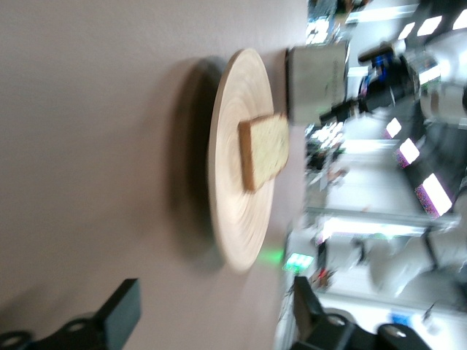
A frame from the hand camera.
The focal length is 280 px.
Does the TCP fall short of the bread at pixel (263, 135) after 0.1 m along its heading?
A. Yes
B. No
A. Yes
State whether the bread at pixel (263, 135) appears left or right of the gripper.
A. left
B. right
B. right
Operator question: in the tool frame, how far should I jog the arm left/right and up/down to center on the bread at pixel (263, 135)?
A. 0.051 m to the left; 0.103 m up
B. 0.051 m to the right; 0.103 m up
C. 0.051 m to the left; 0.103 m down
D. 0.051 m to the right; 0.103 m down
B. 0.051 m to the right; 0.103 m up
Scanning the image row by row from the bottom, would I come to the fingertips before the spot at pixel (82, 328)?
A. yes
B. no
B. no
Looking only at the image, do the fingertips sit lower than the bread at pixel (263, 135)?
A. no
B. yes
B. yes
